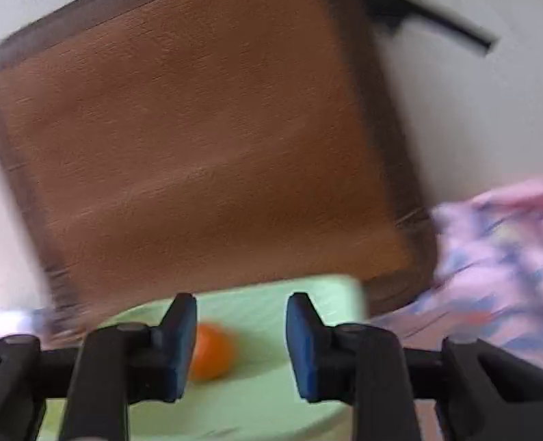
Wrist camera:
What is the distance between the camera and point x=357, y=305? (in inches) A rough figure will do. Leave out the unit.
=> 12
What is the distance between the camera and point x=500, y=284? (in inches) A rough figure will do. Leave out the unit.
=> 14
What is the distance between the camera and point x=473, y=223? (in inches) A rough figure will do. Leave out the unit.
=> 17
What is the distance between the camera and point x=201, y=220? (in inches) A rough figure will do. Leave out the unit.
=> 18
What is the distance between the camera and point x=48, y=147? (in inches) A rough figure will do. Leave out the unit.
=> 18
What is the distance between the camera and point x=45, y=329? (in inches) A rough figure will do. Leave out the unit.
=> 19
